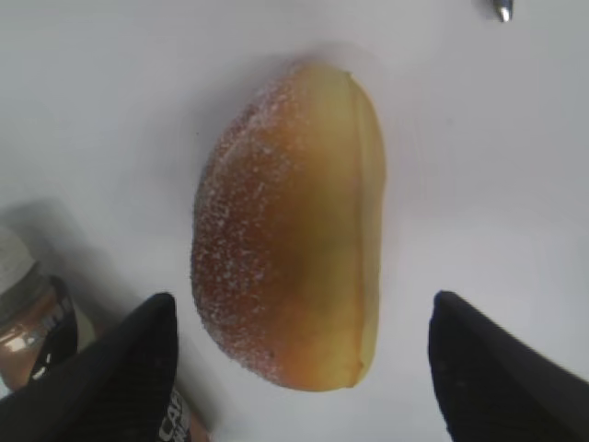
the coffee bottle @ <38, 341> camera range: 173 mm
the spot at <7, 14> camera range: 157 mm
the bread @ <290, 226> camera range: 122 mm
